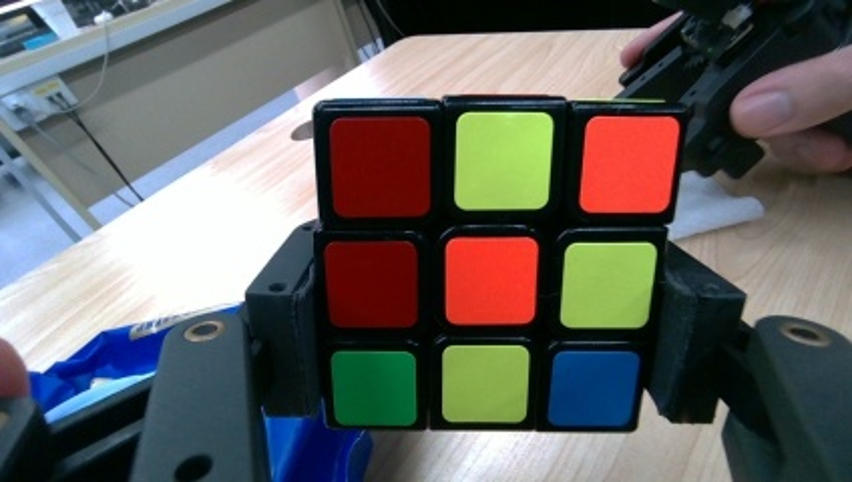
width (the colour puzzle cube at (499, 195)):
0.060 metres
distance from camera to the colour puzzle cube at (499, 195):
0.073 metres
